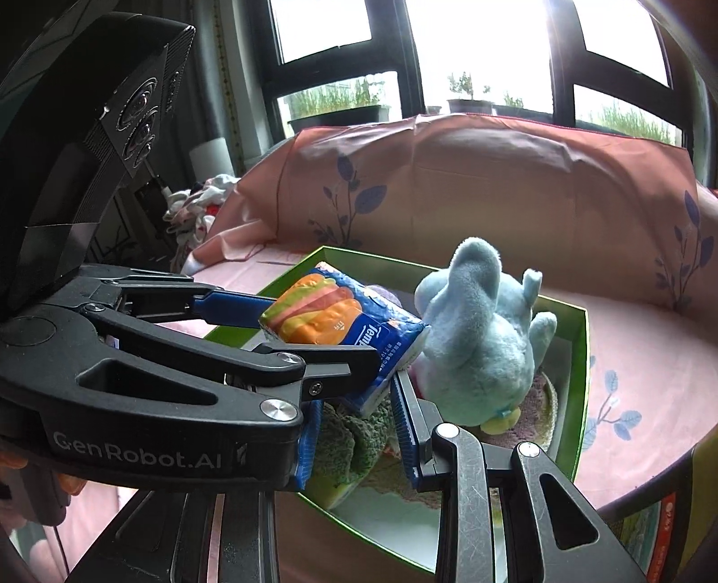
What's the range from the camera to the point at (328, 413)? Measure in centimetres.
13.1

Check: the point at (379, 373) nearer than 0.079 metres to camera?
No.

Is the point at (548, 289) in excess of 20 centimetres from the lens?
Yes.

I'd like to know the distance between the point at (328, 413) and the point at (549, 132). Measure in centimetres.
48.3

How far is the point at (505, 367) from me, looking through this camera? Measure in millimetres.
124

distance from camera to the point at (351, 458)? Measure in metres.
0.125

